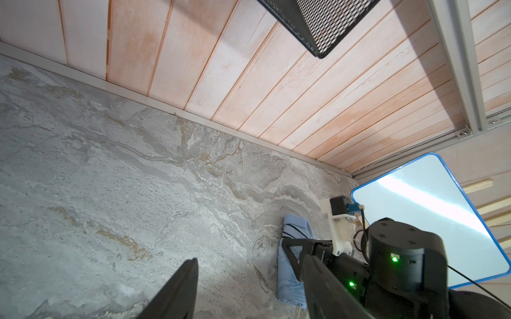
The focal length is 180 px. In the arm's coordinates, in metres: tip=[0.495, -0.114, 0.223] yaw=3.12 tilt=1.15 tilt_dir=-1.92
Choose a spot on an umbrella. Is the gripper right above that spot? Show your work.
Umbrella: pixel (290, 273)
Going straight down, the gripper lands at: (159, 278)
Gap right in the image ≈ 0.206 m
Gap up in the image ≈ 0.010 m
Image right, in the arm's axes = (cos(yaw), sin(yaw)) = (cos(3.12), sin(3.12)) = (-1.000, 0.022)
Image up, in the arm's axes = (-sin(yaw), cos(yaw)) = (-0.022, -1.000)
Move = gap right * image right + gap up * image up = 0.206 * (-1.000, 0.022) + 0.010 * (-0.022, -1.000) = (-0.206, -0.005) m
New position = tip + move = (0.495, -0.114) + (-0.206, -0.005) = (0.289, -0.119) m
Length of the move = sqrt((-0.206)^2 + (-0.005)^2) = 0.206 m
Lined up (within 0.02 m)? 0.206 >= 0.02, so no
